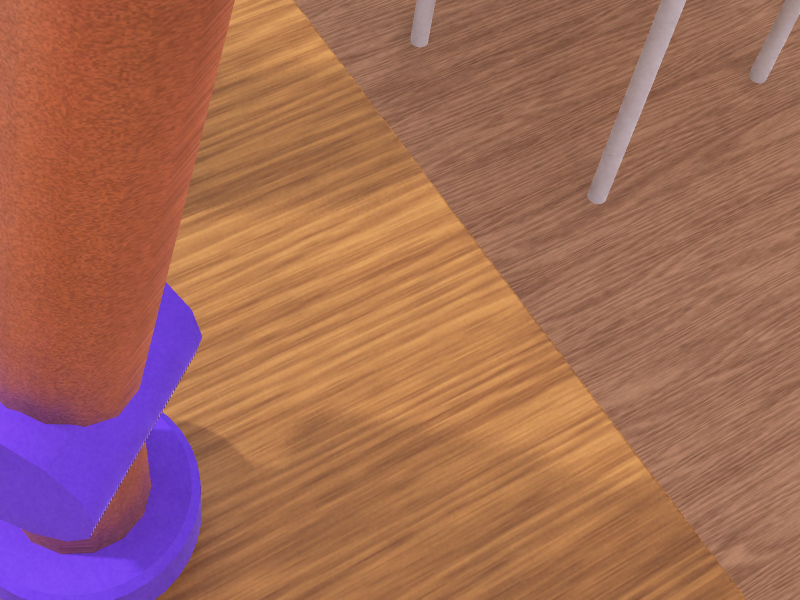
pixel 157,273 camera range = 0.408 m
camera range to pixel 647,404 = 1.718 m
pixel 245,236 depth estimate = 0.732 m
depth reading for pixel 687,297 = 1.817 m
pixel 163,317 z distance from camera = 0.514 m
Euclidean pixel 687,297–pixel 163,317 = 1.393 m
